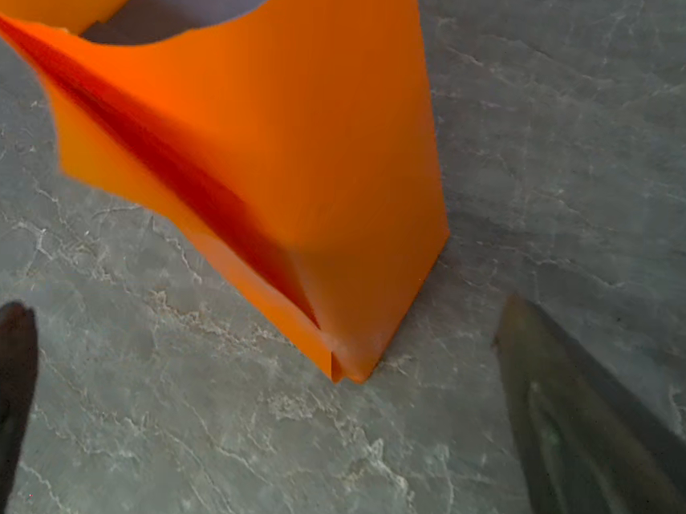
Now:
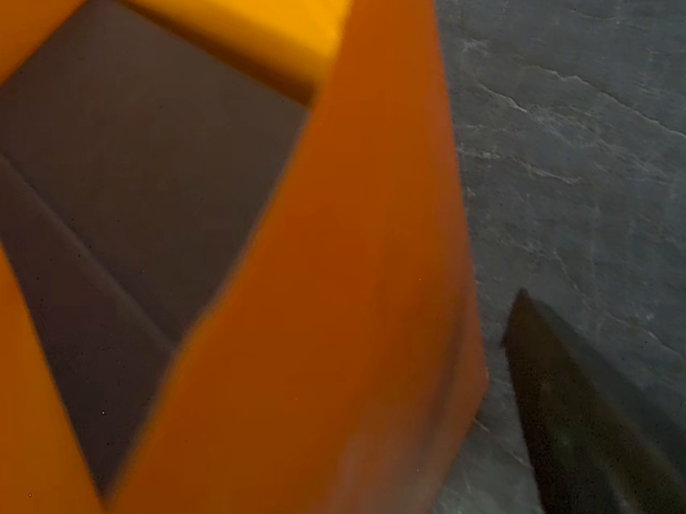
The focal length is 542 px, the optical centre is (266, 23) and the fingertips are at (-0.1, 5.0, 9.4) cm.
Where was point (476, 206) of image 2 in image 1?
[445, 127]
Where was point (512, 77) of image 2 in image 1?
[473, 42]
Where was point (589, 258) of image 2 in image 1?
[522, 157]
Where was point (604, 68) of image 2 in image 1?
[539, 35]
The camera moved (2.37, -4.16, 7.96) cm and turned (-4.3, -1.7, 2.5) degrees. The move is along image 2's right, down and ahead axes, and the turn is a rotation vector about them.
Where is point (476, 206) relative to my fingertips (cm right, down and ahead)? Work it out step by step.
Same point in image 1: (445, 127)
Lens distortion: small
Corrected for the turn = (445, 127) rotated by (4.3, 1.7, -2.5) degrees = (464, 78)
Parallax in y = 78 - 206 = -128 px
Pixels from centre = 78 - 23 = 55 px
Depth = (focal length × move down - pixels from centre × move ahead) / parallax = (542 × (-4.16) - 55 × 7.96) / (-128) = (-2254.72 - 437.8) / (-128) = -2692.52 / (-128) = 21.0 cm
Right of the camera ≈ 8.2 cm
Down from the camera ≈ 6.6 cm
Offset = (right, down, depth) - fingertips = (8.2, 6.6, 21.0) - (-0.1, 5.0, 9.4) = (8.3, 1.6, 11.6) cm
If I closed now, would that point be between the fingertips? no
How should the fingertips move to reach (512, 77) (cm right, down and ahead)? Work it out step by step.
Same point in image 1: (473, 42)
Lens distortion: small
Corrected for the turn = (473, 42) rotated by (4.3, 1.7, -2.5) degrees = (492, -8)
Parallax in y = -8 - 77 = -85 px
Pixels from centre = -8 - 23 = -31 px
Depth = (focal length × move down - pixels from centre × move ahead) / parallax = (542 × (-4.16) - (-31) × 7.96) / (-85) = (-2254.72 - (-246.76)) / (-85) = -2007.96 / (-85) = 23.6 cm
Right of the camera = (x - centre x) × depth / focal length = (512 - 266) × 23.6 / 542 = 10.7 cm
Down from the camera = (y - centre y) × depth / focal length = (77 - 23) × 23.6 / 542 = 2.4 cm
Offset = (right, down, depth) - fingertips = (10.7, 2.4, 23.6) - (-0.1, 5.0, 9.4) = (10.8, -2.6, 14.2) cm
If I closed now, would that point be between the fingertips? no
